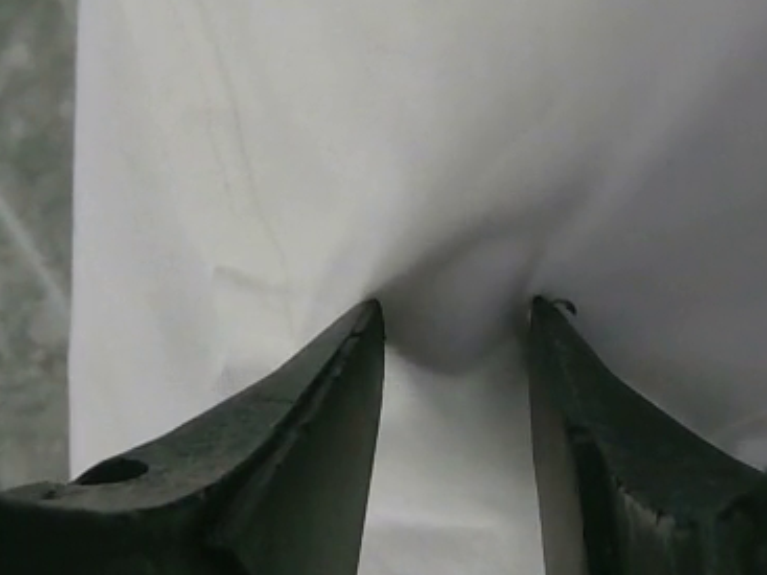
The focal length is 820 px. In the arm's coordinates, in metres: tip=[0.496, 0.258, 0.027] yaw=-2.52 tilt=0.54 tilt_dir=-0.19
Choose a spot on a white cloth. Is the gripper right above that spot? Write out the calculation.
White cloth: at (719, 36)
Spot straight below the gripper: (466, 307)
Gap right in the picture: about 0.039 m
Gap up in the picture: about 0.054 m
Picture right, in the arm's axes = (cos(yaw), sin(yaw)) = (cos(-2.52), sin(-2.52)) = (-0.813, -0.582)
Picture up, in the arm's axes = (-sin(yaw), cos(yaw)) = (0.582, -0.813)
Move = gap right * picture right + gap up * picture up = 0.039 * (-0.813, -0.582) + 0.054 * (0.582, -0.813) = (0.000, -0.067) m
Target = tip + move = (0.496, 0.258) + (0.000, -0.067) = (0.496, 0.191) m
Length of the move = sqrt(0.000^2 + (-0.067)^2) = 0.067 m
Lined up (within 0.02 m)? 0.067 >= 0.02, so no
